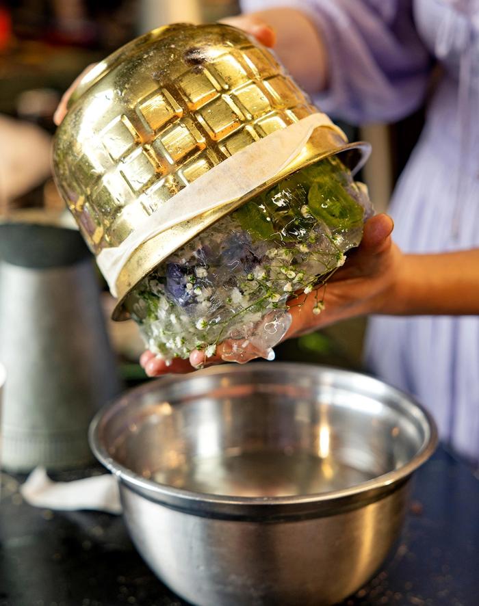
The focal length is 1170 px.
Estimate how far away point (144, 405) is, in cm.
89.2
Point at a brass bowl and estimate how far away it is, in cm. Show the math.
Pixel: (174, 133)
Edges: (67, 202), (278, 65)
Span in pixels = sqrt((278 - 67)**2 + (202 - 65)**2) = 252 px
Physical span ~ 15.2 cm
Depth = focal length * physical span / span in pixels = 1170 * 15.2 / 252 = 70.6 cm
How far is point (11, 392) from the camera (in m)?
0.980
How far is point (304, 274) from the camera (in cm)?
71.3
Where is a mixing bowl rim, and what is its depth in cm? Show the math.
Pixel: (261, 501)
Edges: (91, 446), (436, 444)
Span in pixels = sqrt((436 - 91)**2 + (446 - 444)**2) = 345 px
Physical span ~ 21.8 cm
Depth = focal length * physical span / span in pixels = 1170 * 21.8 / 345 = 73.9 cm
